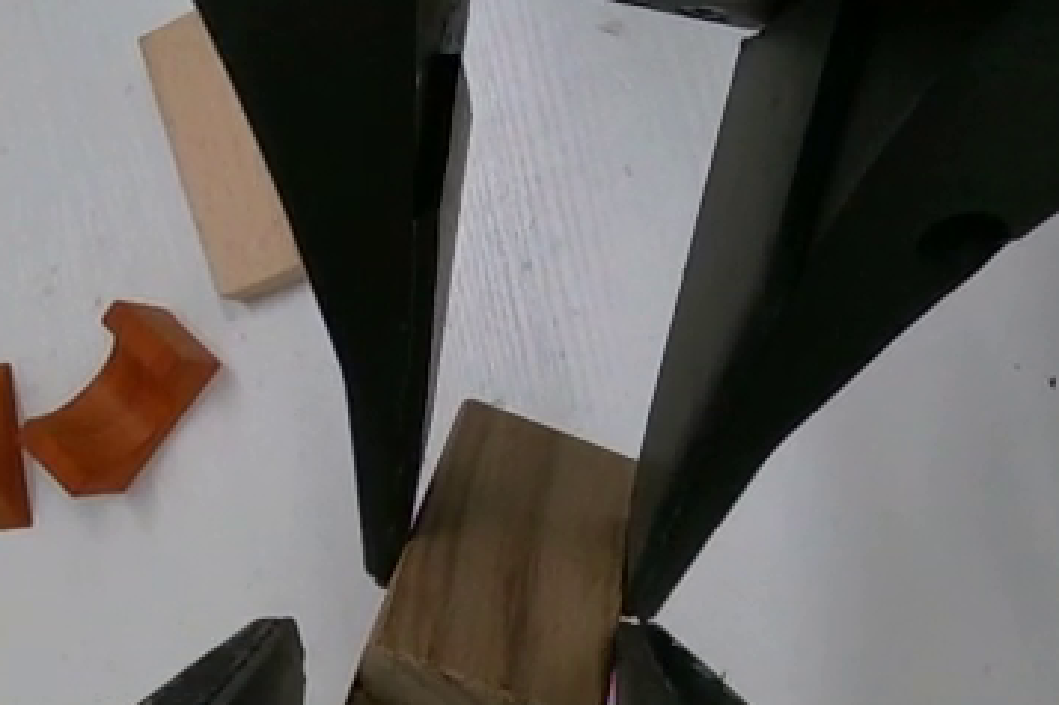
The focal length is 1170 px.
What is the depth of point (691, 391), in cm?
13.3
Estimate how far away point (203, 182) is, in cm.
37.2
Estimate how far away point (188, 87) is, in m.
0.37
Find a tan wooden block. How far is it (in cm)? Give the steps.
Location: (251, 245)
Opposite edges: (175, 23), (265, 293)
Span in the image = √((265 - 175)² + (293 - 23)²) = 285 px
Physical span ≈ 9.2 cm
Depth = focal length · physical span / span in the image = 1170 · 9.2 / 285 = 37.8 cm
